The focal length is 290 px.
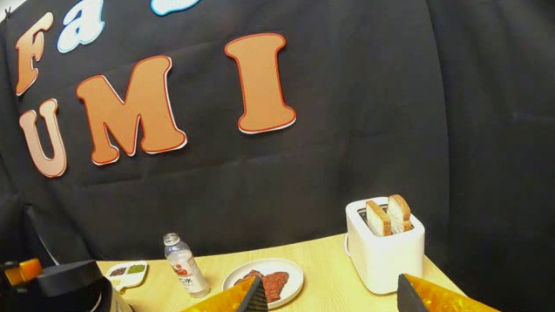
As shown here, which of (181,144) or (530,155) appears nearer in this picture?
(530,155)

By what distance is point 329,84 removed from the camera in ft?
2.44

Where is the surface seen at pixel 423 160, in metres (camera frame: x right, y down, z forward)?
(0.452, 0.017, 0.789)

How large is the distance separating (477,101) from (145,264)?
3.843ft

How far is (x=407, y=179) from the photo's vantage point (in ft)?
2.63

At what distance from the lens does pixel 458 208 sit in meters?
0.75

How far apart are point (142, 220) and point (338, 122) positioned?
28.50 inches

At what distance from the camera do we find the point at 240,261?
0.75 metres

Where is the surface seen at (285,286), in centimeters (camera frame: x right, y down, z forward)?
(0.6, 33.3, 57.1)

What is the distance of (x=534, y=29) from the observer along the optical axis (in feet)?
1.23

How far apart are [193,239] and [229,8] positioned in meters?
0.80

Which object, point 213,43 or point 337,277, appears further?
point 213,43

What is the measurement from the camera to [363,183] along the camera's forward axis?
80.7 cm

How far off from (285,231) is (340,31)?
0.70 metres

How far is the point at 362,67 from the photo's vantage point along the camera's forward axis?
73.2cm

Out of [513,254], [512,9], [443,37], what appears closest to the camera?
[512,9]

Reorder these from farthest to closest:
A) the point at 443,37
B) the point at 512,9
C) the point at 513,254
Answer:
the point at 443,37 > the point at 513,254 > the point at 512,9

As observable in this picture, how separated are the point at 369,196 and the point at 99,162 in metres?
0.89

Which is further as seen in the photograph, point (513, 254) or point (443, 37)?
point (443, 37)

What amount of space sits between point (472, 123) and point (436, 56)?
26.9 centimetres

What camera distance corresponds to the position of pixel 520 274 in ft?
1.63

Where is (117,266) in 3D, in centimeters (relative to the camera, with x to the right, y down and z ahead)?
(-58.6, 42.6, 79.4)

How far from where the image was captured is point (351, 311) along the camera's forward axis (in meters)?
0.45
